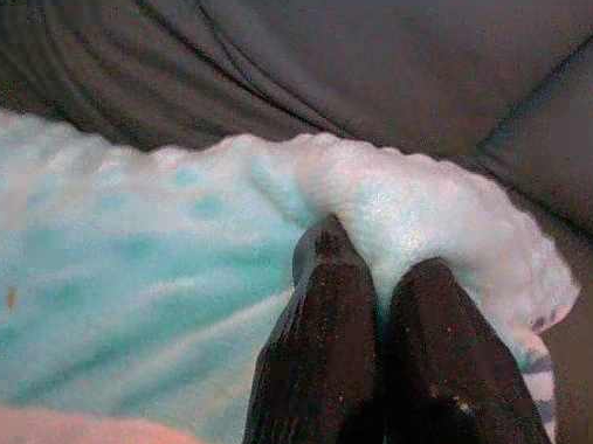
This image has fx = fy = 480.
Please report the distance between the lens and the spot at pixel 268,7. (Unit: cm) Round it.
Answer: From the viewpoint of this photo, the spot at pixel 268,7 is 45 centimeters away.
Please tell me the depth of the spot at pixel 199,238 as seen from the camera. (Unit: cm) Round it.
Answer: The spot at pixel 199,238 has a depth from the camera of 12 centimeters.
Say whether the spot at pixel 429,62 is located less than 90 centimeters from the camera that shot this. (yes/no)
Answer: Yes
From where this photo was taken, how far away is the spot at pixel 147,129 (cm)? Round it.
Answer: The estimated depth of the spot at pixel 147,129 from the camera is 47 centimeters.
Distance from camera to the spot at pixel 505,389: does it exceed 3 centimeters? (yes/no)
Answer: Yes
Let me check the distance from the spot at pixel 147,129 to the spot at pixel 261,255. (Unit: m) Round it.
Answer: The real-world distance between the spot at pixel 147,129 and the spot at pixel 261,255 is approximately 0.39 meters.
